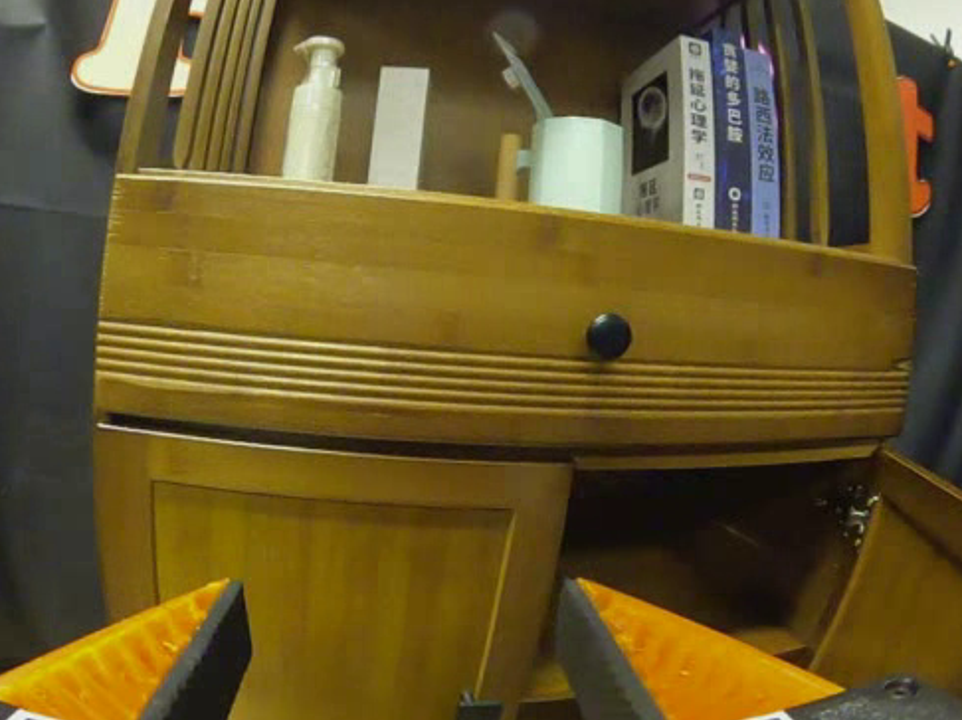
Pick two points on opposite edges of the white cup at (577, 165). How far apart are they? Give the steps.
True size ≈ 8.3 cm
Edge pixels: (519, 165), (622, 165)
Size in the image = 622 − 519 = 103 px
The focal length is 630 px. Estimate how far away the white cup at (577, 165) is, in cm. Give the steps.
Distance = focal length × true size ÷ size in the image = 630 × 8.3 ÷ 103 = 50.8 cm
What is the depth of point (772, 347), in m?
0.340
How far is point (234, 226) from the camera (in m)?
0.315
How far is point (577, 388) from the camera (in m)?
0.332
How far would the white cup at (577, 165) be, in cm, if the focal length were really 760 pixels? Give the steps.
Distance = focal length × true size ÷ size in the image = 760 × 8.3 ÷ 103 = 61.2 cm
